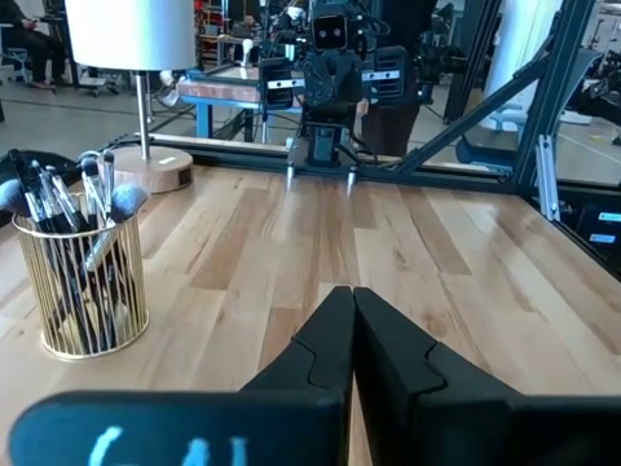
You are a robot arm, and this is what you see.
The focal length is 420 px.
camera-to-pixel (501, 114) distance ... 31 inches
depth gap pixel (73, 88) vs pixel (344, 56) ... 163 inches
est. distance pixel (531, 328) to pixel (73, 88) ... 212 inches
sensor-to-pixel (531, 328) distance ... 15 inches
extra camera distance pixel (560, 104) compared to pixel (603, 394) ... 15 inches
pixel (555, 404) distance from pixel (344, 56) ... 21 inches
